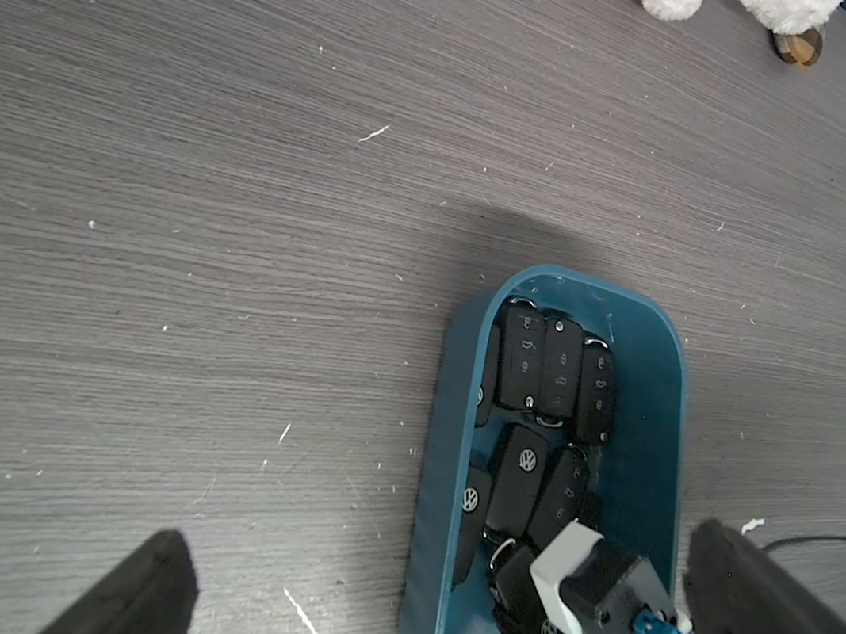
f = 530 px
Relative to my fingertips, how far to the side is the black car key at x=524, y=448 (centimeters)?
5.9 centimeters to the right.
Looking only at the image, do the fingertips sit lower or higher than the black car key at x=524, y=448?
Lower.
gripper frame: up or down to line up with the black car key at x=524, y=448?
Down.
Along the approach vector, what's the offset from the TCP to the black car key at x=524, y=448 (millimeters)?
187 millimeters.
